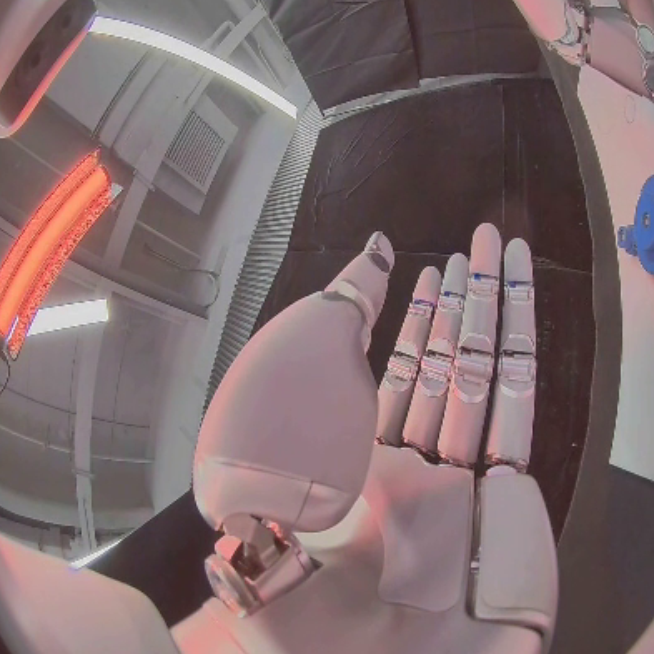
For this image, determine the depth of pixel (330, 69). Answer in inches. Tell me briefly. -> About 37.6 inches.
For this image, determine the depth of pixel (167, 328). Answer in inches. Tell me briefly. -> About 66.5 inches.
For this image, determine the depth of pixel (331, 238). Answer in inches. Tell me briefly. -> About 40.7 inches.
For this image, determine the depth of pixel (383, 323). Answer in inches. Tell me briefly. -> About 30.1 inches.
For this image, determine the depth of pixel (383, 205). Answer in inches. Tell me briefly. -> About 34.7 inches.
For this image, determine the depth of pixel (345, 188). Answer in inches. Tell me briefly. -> About 41.2 inches.
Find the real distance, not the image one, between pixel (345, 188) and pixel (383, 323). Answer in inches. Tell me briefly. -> They're about 24.5 inches apart.
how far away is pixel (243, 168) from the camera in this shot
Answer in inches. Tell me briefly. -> Estimated at 73.6 inches.
